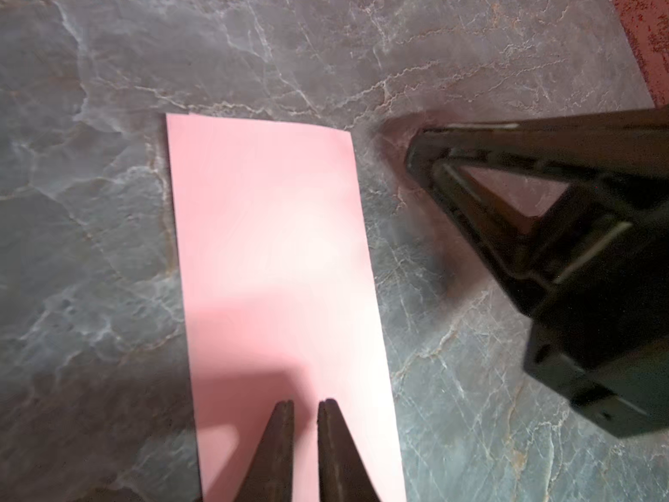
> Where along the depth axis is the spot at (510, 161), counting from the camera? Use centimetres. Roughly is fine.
11 centimetres
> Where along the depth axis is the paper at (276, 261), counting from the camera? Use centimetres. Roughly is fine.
11 centimetres
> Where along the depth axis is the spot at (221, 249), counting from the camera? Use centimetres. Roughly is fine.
10 centimetres
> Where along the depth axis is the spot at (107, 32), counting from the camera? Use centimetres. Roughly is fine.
9 centimetres
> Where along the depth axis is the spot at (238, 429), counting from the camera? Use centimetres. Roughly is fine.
9 centimetres
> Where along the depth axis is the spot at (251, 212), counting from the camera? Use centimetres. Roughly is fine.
11 centimetres
